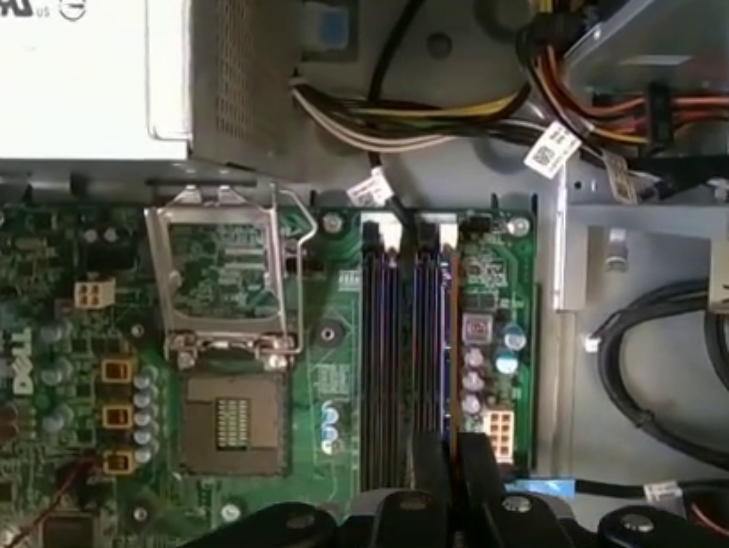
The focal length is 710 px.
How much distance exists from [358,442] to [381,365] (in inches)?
1.36

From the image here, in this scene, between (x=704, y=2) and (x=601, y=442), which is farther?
(x=601, y=442)

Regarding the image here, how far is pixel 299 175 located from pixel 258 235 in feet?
0.093

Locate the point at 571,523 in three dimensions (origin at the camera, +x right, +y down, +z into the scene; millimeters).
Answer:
(34, 41, 114)

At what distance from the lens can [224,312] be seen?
0.276 meters

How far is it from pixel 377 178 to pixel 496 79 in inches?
2.43

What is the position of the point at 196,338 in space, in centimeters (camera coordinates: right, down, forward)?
(-6.4, 2.5, 27.3)

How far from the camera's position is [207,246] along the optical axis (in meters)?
0.275

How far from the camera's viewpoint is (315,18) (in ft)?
0.896

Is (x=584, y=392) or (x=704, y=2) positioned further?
(x=584, y=392)

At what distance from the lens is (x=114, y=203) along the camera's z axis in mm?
275

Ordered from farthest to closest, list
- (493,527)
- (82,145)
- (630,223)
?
(630,223)
(82,145)
(493,527)

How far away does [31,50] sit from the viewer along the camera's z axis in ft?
0.426

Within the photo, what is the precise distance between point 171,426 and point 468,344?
4.78 inches

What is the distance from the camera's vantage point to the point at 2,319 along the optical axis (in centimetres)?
28.1

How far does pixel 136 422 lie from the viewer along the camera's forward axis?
0.276m

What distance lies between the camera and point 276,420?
0.279m

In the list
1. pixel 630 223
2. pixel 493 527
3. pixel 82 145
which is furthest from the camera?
pixel 630 223

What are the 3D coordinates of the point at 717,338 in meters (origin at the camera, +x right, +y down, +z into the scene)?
(0.133, 0.024, 0.257)

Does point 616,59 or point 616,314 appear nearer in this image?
point 616,59

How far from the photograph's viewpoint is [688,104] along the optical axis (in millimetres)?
245

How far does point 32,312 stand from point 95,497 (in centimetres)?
7.8

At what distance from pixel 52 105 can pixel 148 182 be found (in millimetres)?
148
